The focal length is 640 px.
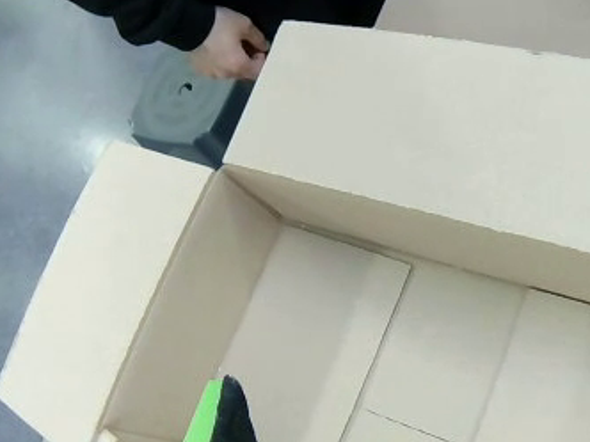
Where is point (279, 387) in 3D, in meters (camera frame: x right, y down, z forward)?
(-0.014, 0.132, 0.499)

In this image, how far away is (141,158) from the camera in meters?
0.504

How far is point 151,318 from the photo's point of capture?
45.7 centimetres

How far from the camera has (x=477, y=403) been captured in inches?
16.79

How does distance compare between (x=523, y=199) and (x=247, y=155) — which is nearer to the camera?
(x=523, y=199)

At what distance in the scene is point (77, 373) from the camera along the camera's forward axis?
17.98 inches

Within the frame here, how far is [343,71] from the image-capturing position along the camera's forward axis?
441 millimetres

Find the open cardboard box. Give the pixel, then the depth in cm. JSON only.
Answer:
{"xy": [486, 165], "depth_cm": 37.3}

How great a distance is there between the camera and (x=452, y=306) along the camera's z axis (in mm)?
460

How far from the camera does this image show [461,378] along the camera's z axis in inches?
17.27

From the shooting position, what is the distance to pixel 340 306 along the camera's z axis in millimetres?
501

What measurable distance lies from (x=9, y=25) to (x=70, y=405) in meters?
2.791

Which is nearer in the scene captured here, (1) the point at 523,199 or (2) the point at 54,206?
(1) the point at 523,199

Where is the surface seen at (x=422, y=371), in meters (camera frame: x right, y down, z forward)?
(0.091, 0.111, 0.454)

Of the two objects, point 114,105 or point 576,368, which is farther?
point 114,105

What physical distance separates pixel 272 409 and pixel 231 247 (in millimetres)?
131

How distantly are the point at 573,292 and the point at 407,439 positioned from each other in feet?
0.517

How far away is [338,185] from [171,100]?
1.097 m
